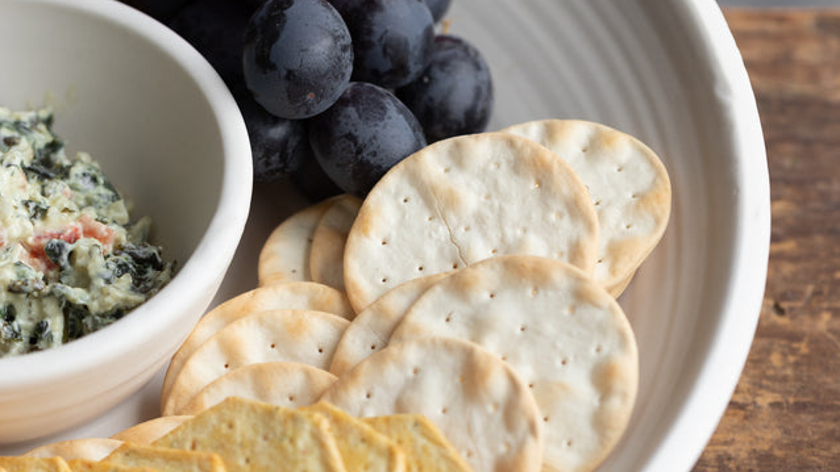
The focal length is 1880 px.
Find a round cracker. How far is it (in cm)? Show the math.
Location: (469, 213)
Edge pixels: (346, 239), (583, 187)
Span in the image = sqrt((583 - 346)^2 + (239 - 187)^2) = 243 px
Real span: about 5.6 cm
Distance = focal length * real span / span in the image = 1880 * 5.6 / 243 = 43.3 cm
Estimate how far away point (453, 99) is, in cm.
45.5
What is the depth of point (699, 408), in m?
0.390
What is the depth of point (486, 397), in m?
0.390
